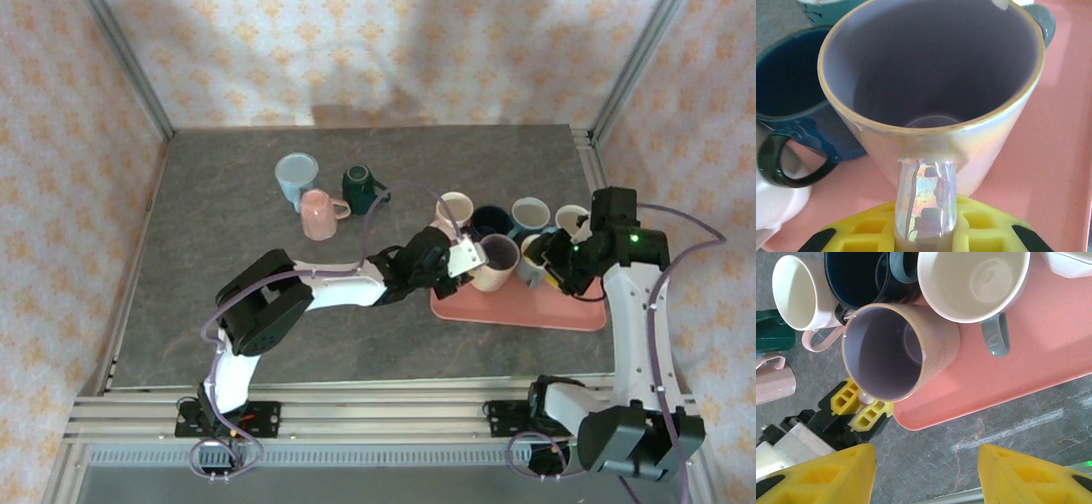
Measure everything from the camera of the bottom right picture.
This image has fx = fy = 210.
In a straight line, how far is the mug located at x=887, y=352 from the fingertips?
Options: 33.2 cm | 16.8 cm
16.8 cm
